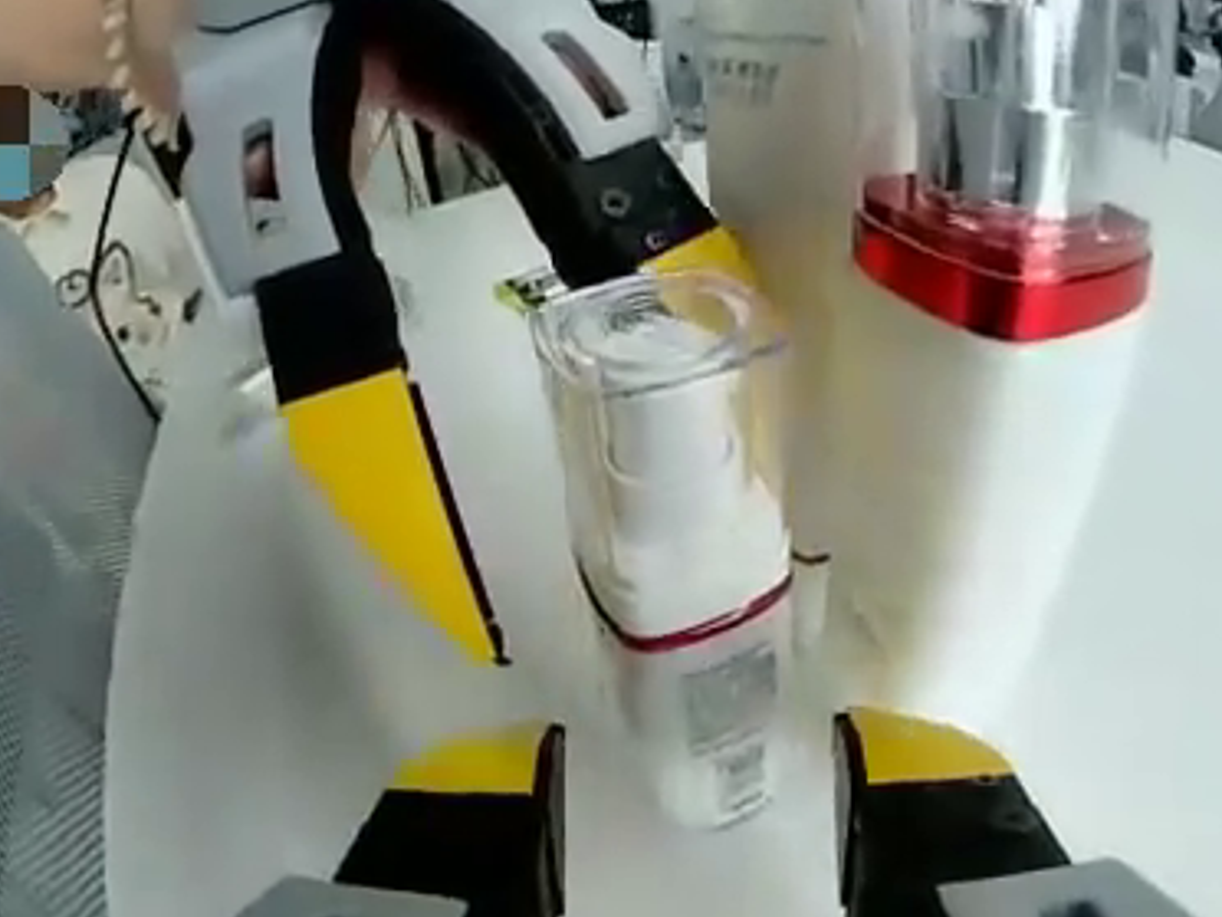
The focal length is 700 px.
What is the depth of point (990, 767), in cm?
8.7
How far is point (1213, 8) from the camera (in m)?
3.309
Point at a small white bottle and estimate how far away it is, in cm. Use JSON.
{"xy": [655, 359], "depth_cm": 7.6}
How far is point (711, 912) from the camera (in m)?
0.124
